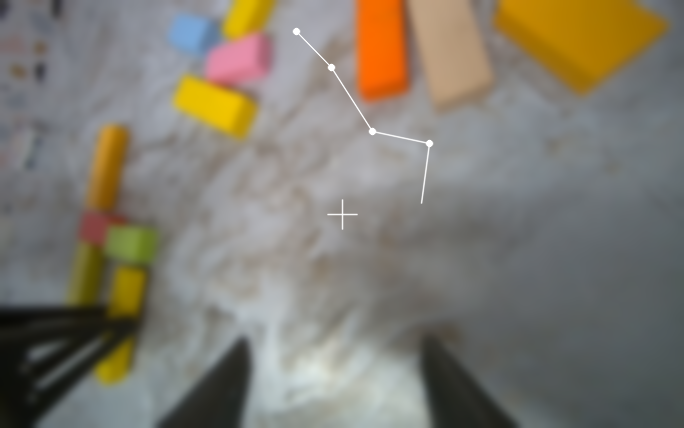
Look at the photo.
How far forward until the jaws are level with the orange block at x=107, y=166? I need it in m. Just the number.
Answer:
0.195
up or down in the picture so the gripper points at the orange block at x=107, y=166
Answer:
up
